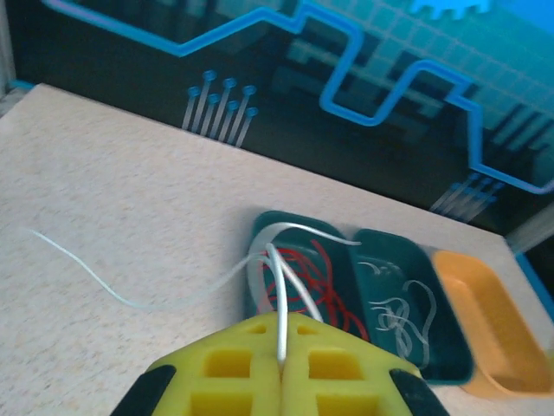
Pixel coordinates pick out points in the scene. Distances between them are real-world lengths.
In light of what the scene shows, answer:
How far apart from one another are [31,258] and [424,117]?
2.212 ft

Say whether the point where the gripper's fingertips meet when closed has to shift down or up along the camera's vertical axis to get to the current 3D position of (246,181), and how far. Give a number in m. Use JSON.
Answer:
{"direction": "up", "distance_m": 0.083}

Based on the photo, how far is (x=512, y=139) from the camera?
0.687 metres

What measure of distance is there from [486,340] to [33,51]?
92.8 centimetres

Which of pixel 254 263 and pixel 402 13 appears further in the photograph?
pixel 402 13

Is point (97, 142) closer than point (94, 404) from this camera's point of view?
No

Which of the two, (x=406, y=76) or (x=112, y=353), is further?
(x=406, y=76)

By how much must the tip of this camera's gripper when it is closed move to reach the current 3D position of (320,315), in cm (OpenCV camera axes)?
(6.2, 12.3, 39.7)

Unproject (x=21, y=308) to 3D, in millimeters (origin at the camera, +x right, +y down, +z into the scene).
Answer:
(-274, 108, 358)

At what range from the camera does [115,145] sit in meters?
0.563

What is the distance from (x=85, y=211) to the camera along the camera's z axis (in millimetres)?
461

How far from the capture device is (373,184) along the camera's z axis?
0.767 metres

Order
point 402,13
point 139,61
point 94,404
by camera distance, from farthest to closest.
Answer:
1. point 139,61
2. point 402,13
3. point 94,404

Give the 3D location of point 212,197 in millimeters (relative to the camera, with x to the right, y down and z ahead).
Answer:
(-109, -18, 572)

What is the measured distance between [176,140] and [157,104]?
0.244ft

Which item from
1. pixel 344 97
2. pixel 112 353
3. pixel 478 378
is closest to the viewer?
pixel 112 353

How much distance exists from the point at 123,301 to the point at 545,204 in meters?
0.947

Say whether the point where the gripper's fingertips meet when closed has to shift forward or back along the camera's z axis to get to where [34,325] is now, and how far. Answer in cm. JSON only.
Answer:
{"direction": "forward", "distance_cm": 25.9}

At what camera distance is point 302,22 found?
531mm

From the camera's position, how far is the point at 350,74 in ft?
1.938

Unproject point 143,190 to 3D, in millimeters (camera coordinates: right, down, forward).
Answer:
(-209, -27, 525)

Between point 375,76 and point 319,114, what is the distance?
0.118 m

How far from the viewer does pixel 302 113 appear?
643 mm

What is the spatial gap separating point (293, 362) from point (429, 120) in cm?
69.1

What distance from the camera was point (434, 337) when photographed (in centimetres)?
53.1

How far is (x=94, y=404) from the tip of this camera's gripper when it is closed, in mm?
337

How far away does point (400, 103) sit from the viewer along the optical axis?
2.068ft
